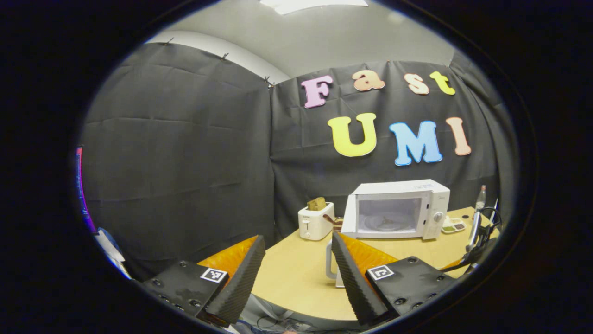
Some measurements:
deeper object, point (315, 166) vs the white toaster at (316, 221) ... Point (315, 166).
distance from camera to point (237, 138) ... 932 mm.
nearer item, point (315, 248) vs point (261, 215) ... Point (315, 248).
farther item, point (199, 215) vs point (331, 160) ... Point (331, 160).
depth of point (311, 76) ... 1161 mm.
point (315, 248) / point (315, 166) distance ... 641 mm.
